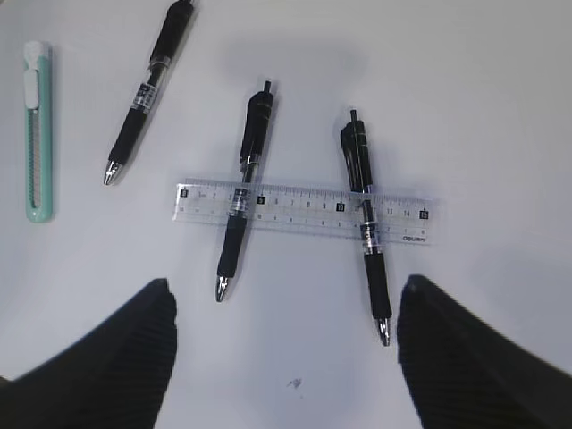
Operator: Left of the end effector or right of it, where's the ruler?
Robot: right
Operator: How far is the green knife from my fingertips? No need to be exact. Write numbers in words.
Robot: twenty-six centimetres
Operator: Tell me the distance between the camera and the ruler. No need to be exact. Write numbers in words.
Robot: twenty-seven centimetres
